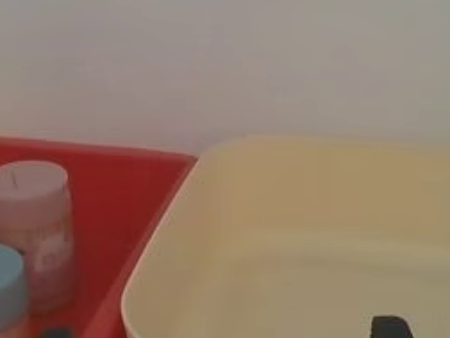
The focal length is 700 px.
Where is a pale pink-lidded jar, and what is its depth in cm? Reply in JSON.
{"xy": [24, 192], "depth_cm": 38.3}
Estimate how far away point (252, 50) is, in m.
0.492
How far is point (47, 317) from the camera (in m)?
0.410
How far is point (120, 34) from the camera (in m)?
0.516
